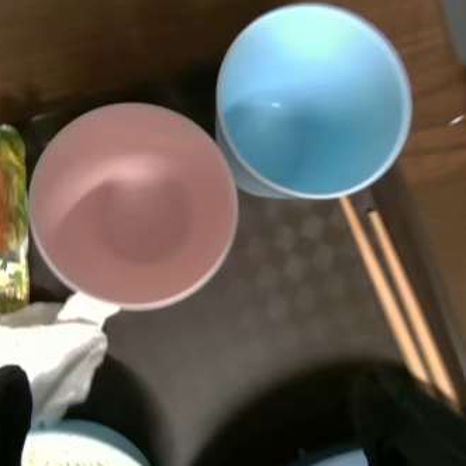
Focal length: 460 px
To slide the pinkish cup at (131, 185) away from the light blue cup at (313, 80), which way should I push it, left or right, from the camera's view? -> left
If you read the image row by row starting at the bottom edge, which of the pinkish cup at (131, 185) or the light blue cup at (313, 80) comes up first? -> the pinkish cup
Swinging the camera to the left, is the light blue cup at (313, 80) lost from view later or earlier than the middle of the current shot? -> earlier
